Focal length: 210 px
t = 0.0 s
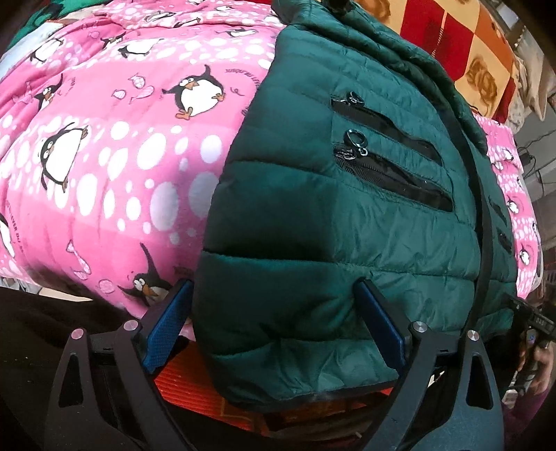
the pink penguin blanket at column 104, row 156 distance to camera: 9.5 centimetres.
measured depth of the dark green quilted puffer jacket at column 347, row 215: 9.5 centimetres.
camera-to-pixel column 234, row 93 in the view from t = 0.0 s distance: 11.8 centimetres.
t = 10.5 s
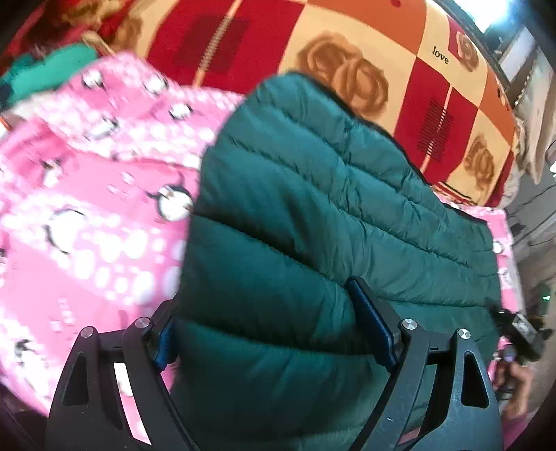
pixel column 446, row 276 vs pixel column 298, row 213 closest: Pixel column 298, row 213.
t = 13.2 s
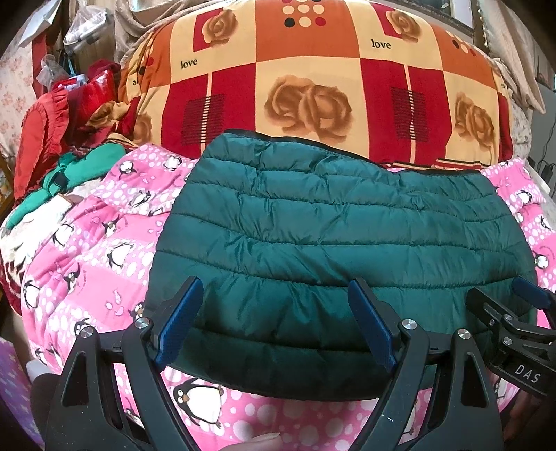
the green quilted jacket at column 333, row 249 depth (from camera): 15.8 centimetres.
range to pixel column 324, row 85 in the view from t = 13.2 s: 41.0 centimetres.
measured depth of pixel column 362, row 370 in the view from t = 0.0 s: 9.2 centimetres.
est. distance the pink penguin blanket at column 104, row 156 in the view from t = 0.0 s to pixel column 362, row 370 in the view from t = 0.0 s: 19.6 centimetres.
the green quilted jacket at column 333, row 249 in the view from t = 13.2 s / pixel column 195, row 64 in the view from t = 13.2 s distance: 60.8 centimetres.
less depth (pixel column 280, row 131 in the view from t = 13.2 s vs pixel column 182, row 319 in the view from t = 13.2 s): Pixel column 182, row 319 in the view from t = 13.2 s.
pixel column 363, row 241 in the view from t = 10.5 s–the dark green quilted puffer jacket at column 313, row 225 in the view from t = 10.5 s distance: 3.7 centimetres.
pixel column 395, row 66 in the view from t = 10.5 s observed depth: 29.6 centimetres.
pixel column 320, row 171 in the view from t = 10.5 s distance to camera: 11.7 centimetres.
